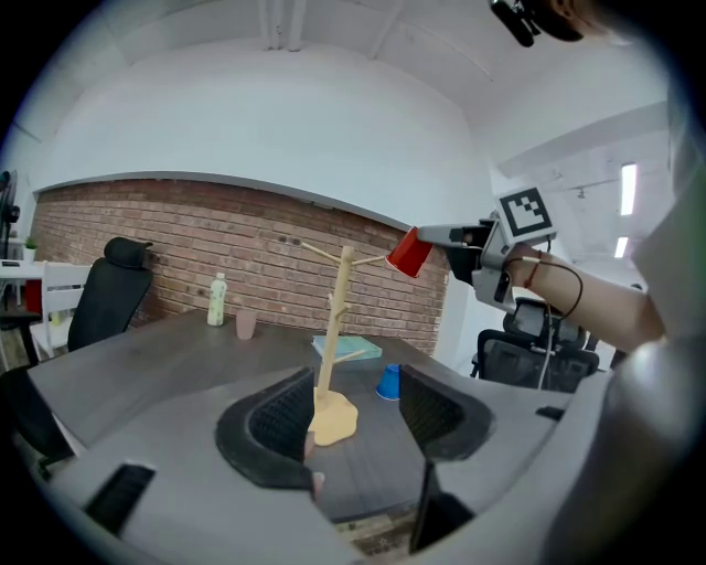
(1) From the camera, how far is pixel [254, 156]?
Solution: 0.628 m
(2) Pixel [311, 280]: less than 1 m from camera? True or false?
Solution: true
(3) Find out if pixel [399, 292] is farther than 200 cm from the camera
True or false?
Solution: false
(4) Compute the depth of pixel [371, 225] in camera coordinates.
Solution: 0.956 m
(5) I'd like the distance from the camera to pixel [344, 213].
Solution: 0.908 m
